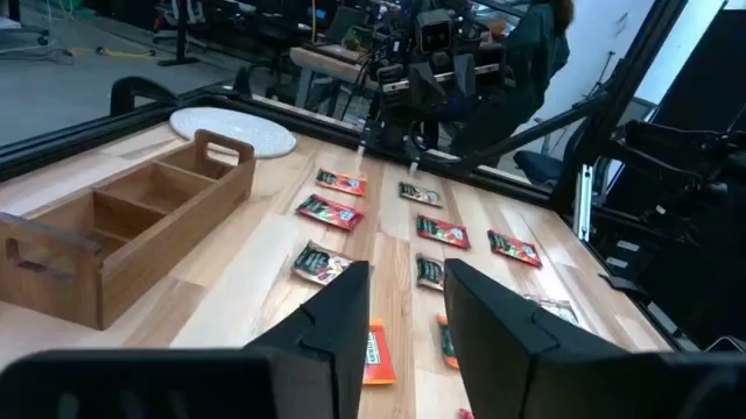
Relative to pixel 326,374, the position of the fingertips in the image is higher.
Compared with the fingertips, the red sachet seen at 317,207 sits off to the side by 9cm left.
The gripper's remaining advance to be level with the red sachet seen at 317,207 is 36cm.
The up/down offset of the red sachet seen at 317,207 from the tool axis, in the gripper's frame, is 10cm down.
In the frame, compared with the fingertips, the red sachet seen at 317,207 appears higher.
